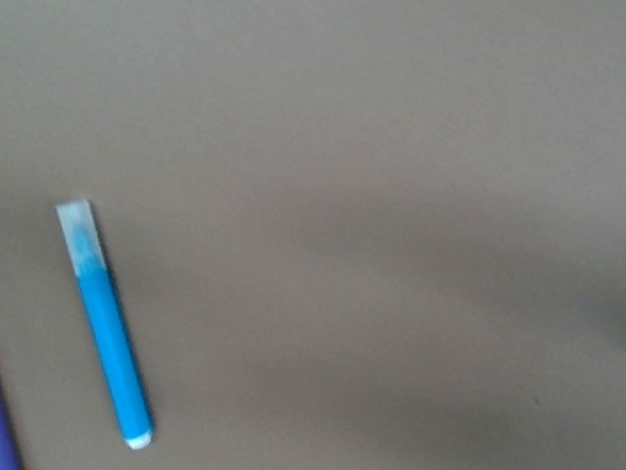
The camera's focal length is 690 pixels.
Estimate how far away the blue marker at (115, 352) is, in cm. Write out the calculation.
Actual span ≈ 13.4 cm
Opposite edges: (72, 200), (142, 448)
Span in the image = sqrt((142 - 72)^2 + (448 - 200)^2) = 258 px
Distance = focal length * actual span / span in the image = 690 * 13.4 / 258 = 35.8 cm
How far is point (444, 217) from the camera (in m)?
0.334
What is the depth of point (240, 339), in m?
0.356
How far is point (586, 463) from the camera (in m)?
0.374
